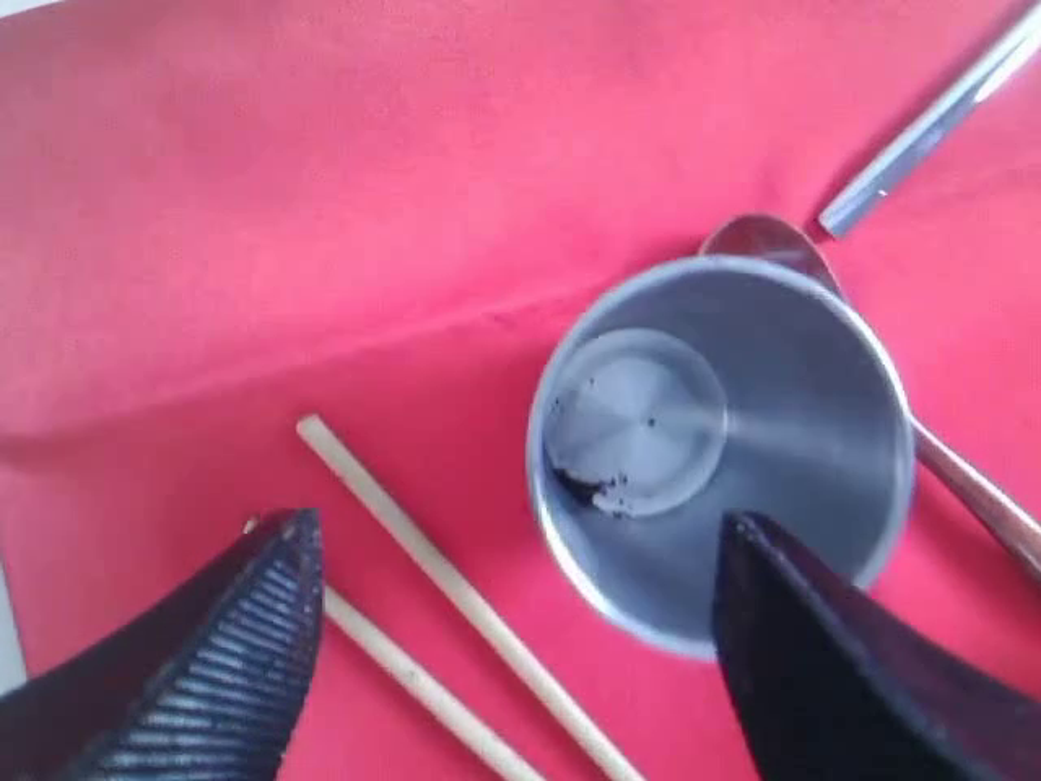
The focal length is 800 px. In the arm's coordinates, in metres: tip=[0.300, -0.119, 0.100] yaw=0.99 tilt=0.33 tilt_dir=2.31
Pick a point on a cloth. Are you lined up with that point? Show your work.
Cloth: at (280, 210)
Where the gripper would land: (491, 447)
Offset right in the picture: about -0.058 m
Offset up in the picture: about 0.067 m
Picture right, in the arm's axes = (cos(yaw), sin(yaw)) = (cos(0.99), sin(0.99)) = (0.549, 0.836)
Picture up, in the arm's axes = (-sin(yaw), cos(yaw)) = (-0.836, 0.549)
Move = offset right * picture right + offset up * picture up = -0.058 * (0.549, 0.836) + 0.067 * (-0.836, 0.549) = (-0.088, -0.012) m
Goal = tip + move = (0.300, -0.119) + (-0.088, -0.012) = (0.212, -0.131) m
Length of the move = sqrt((-0.088)^2 + (-0.012)^2) = 0.089 m
Lined up (within 0.02 m)? 0.089 >= 0.02, so no
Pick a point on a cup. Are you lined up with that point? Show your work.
Cup: at (718, 386)
Where the gripper would land: (491, 447)
Offset right in the picture: about 0.067 m
Offset up in the picture: about 0.018 m
Picture right, in the arm's axes = (cos(yaw), sin(yaw)) = (cos(0.99), sin(0.99)) = (0.549, 0.836)
Picture up, in the arm's axes = (-sin(yaw), cos(yaw)) = (-0.836, 0.549)
Move = offset right * picture right + offset up * picture up = 0.067 * (0.549, 0.836) + 0.018 * (-0.836, 0.549) = (0.022, 0.066) m
Goal = tip + move = (0.300, -0.119) + (0.022, 0.066) = (0.322, -0.053) m
Length of the move = sqrt(0.022^2 + 0.066^2) = 0.070 m
Lined up (within 0.02 m)? 0.070 >= 0.02, so no
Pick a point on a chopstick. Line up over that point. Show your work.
Chopstick: at (313, 430)
Where the gripper would land: (491, 447)
Offset right in the picture: about -0.051 m
Offset up in the picture: about 0.006 m
Picture right, in the arm's axes = (cos(yaw), sin(yaw)) = (cos(0.99), sin(0.99)) = (0.549, 0.836)
Picture up, in the arm's axes = (-sin(yaw), cos(yaw)) = (-0.836, 0.549)
Move = offset right * picture right + offset up * picture up = -0.051 * (0.549, 0.836) + 0.006 * (-0.836, 0.549) = (-0.033, -0.039) m
Goal = tip + move = (0.300, -0.119) + (-0.033, -0.039) = (0.267, -0.158) m
Length of the move = sqrt((-0.033)^2 + (-0.039)^2) = 0.051 m
Already lined up (within 0.02 m)? 0.051 >= 0.02, so no
